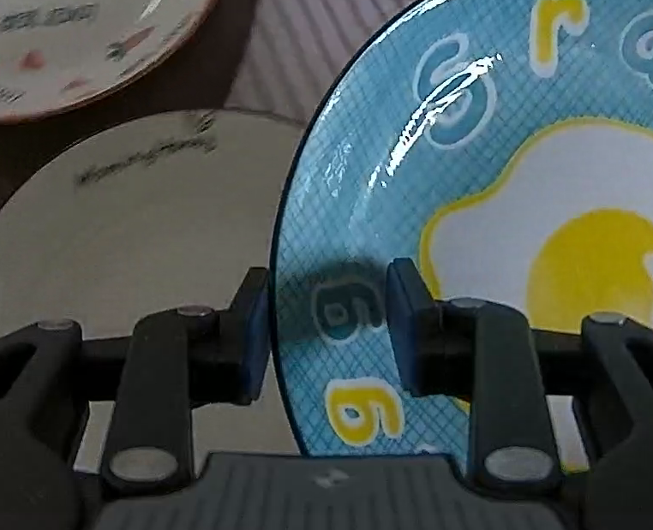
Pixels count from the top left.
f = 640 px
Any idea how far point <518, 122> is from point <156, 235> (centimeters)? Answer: Roughly 14.3 cm.
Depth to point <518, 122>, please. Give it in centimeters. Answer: About 17.9 cm from the camera.
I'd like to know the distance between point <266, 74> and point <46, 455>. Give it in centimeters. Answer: I get 25.5 cm.
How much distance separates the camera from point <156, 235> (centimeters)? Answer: I'd estimate 24.6 cm.
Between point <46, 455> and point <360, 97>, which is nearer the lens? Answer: Point <46, 455> is closer to the camera.
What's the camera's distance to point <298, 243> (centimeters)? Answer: That's 15.1 cm.
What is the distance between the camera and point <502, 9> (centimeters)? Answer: The camera is 17.0 cm from point <502, 9>.
